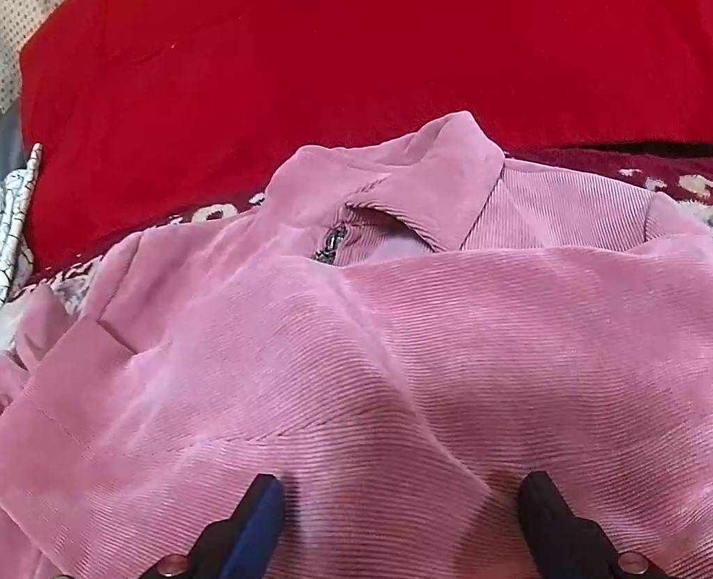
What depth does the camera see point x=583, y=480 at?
approximately 98 millimeters
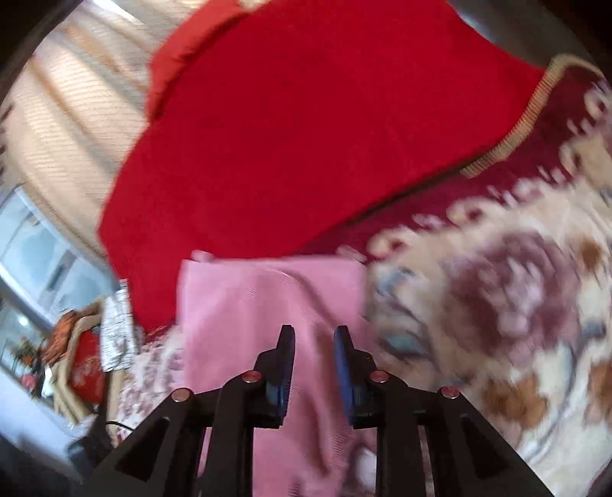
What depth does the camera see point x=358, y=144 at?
approximately 300 millimeters
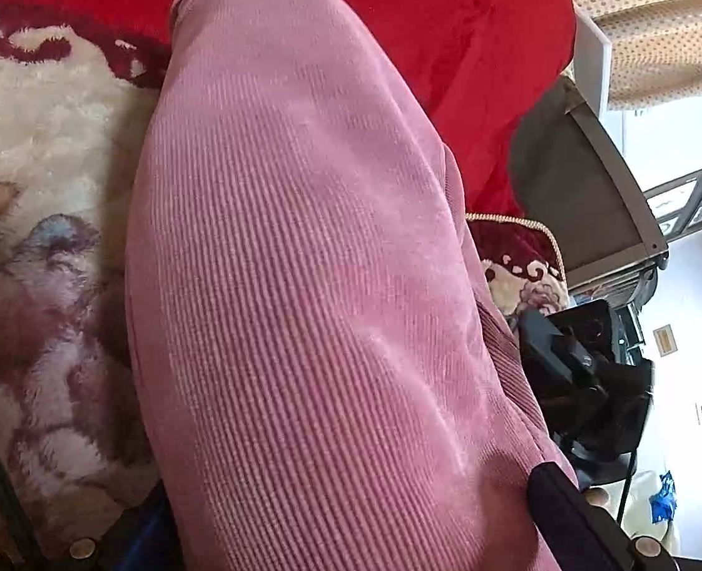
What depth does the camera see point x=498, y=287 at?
approximately 590 millimeters
